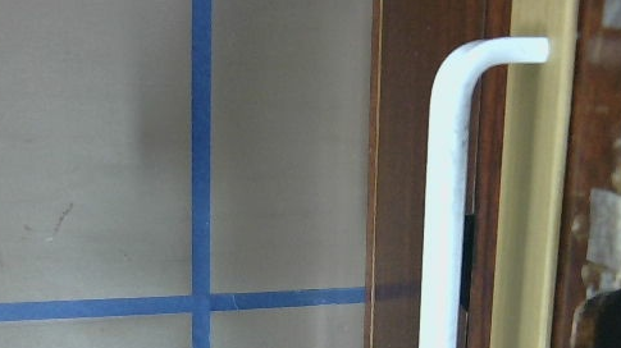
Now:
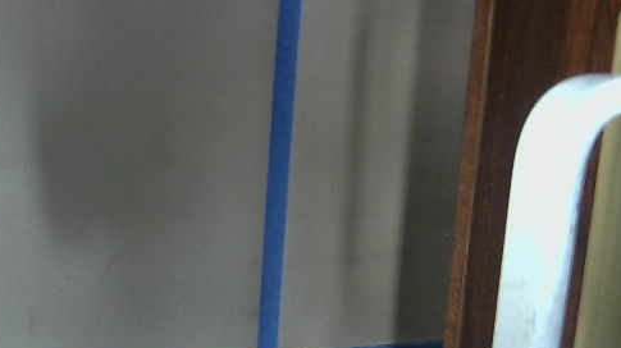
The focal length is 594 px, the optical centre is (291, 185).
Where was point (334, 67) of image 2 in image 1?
[245, 50]
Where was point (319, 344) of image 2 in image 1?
[248, 288]
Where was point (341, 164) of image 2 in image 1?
[257, 132]
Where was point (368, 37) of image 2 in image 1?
[273, 24]
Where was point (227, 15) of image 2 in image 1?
[147, 11]
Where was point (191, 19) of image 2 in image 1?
[117, 16]
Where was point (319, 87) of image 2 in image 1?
[232, 68]
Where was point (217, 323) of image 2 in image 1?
[155, 267]
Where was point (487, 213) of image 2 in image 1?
[383, 171]
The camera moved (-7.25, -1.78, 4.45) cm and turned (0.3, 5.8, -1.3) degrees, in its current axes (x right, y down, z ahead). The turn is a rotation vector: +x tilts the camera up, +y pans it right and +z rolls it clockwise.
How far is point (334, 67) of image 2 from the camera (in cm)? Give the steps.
In image 1: (245, 50)
Lens distortion: small
Without the rotation = (245, 50) rotated by (-0.3, -5.8, 1.3) degrees = (187, 50)
Parallax in x = 187 − 334 = -147 px
Pixels from centre = 187 − 291 = -104 px
Depth = (focal length × move right − pixels from centre × move ahead) / parallax = (594 × (-7.25) − (-104) × 4.45) / (-147) = (-4306.5 − (-462.8)) / (-147) = -3843.7 / (-147) = 26.1 cm
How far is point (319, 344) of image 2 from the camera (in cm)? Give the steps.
In image 1: (248, 288)
Lens distortion: small
Without the rotation = (248, 288) rotated by (-0.3, -5.8, 1.3) degrees = (184, 291)
Parallax in x = 184 − 319 = -135 px
Pixels from centre = 184 − 291 = -107 px
Depth = (focal length × move right − pixels from centre × move ahead) / parallax = (594 × (-7.25) − (-107) × 4.45) / (-135) = (-4306.5 − (-476.15)) / (-135) = -3830.35 / (-135) = 28.4 cm
